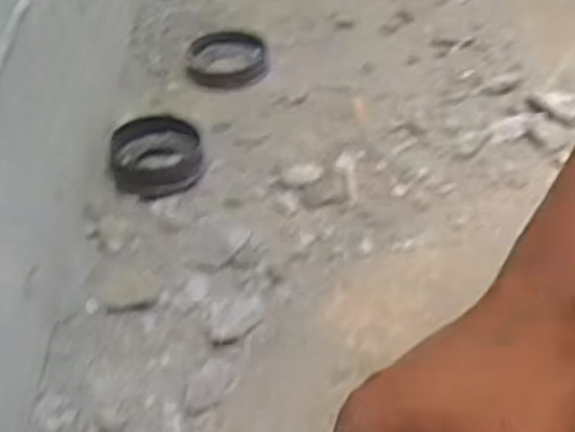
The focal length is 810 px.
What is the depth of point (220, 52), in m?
0.81
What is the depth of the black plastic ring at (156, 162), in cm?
70.3
